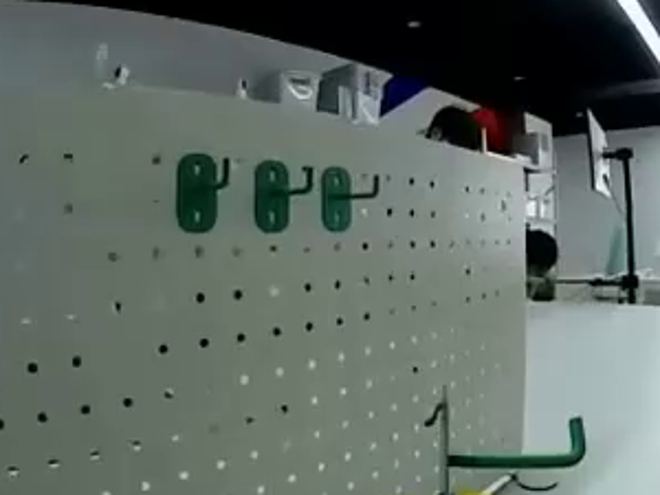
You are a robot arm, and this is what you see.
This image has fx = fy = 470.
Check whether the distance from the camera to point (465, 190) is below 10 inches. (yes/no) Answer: No.
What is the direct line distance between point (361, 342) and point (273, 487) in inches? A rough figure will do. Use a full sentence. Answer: In the real scene, point (361, 342) and point (273, 487) are separated by 5 inches, point to point.
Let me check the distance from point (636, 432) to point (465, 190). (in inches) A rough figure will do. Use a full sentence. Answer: Between point (636, 432) and point (465, 190), the distance is 18 inches.
